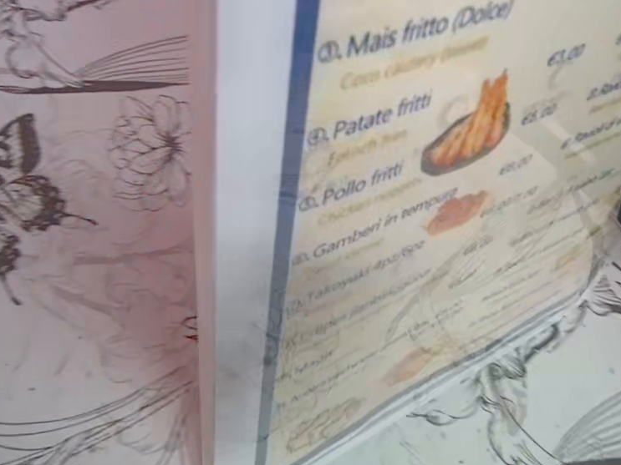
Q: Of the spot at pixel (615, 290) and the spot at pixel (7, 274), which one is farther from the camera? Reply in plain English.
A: Farther: the spot at pixel (615, 290)
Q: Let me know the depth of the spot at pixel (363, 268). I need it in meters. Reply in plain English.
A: Estimated at 0.169 m.
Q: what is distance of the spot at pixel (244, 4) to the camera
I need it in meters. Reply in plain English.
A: Around 0.091 m.
